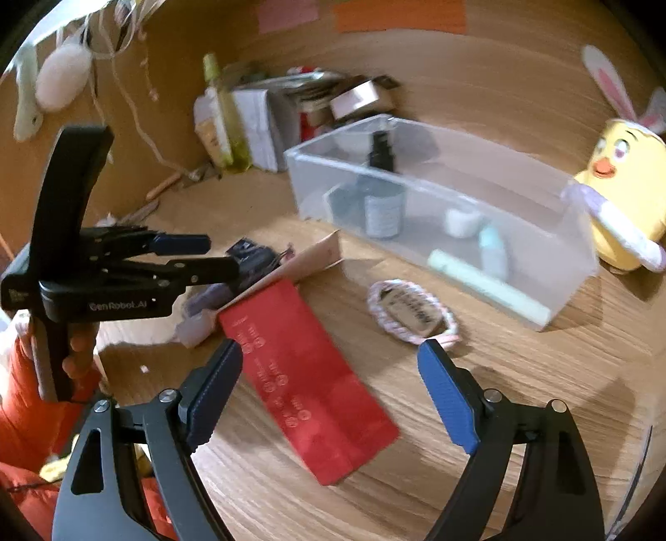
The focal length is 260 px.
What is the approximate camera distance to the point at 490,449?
46mm

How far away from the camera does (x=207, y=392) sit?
0.240ft

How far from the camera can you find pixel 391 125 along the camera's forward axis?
277mm

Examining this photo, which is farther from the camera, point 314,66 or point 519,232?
point 314,66

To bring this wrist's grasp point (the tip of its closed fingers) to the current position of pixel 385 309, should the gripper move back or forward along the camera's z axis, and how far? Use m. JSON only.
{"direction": "forward", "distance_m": 0.036}

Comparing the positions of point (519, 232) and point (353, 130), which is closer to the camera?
point (519, 232)

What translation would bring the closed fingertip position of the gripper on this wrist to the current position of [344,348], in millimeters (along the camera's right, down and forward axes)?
(9, 10, 32)

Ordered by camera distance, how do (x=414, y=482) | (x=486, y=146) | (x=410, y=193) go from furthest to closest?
(x=486, y=146) > (x=410, y=193) > (x=414, y=482)

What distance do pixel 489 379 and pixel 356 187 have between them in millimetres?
165

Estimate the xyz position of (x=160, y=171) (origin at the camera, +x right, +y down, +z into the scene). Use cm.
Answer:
(-32.1, -20.0, 38.5)

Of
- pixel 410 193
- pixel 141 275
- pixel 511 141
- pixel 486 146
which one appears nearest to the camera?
pixel 141 275

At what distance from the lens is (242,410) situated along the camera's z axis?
0.450 ft

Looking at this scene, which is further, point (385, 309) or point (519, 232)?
point (385, 309)

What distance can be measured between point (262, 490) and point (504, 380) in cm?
15.9

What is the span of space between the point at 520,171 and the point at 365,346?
0.794 ft

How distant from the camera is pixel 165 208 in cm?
35.1

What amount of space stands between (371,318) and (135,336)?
0.688 ft

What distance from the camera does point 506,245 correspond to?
0.128 metres

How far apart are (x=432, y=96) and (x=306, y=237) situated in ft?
0.946

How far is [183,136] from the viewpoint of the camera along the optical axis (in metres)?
0.392

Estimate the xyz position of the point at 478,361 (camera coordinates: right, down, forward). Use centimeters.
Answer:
(9.7, 5.5, 14.0)

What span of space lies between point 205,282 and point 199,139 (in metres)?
0.429

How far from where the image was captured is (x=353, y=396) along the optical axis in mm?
129

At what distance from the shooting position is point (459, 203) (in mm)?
134

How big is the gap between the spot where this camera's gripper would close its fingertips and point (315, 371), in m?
0.018

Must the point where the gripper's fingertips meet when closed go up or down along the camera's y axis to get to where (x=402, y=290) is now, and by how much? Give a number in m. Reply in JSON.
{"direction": "up", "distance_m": 0.027}

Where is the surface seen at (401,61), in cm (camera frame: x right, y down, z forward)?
(10.8, -31.7, 26.8)
